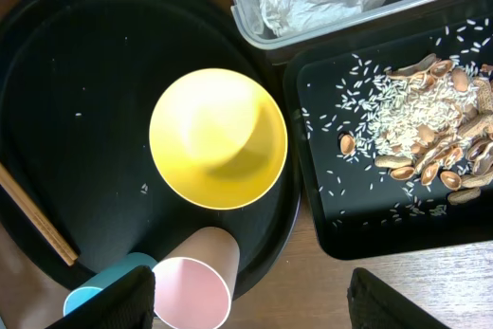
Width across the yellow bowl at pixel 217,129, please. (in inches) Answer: About 5.0in.
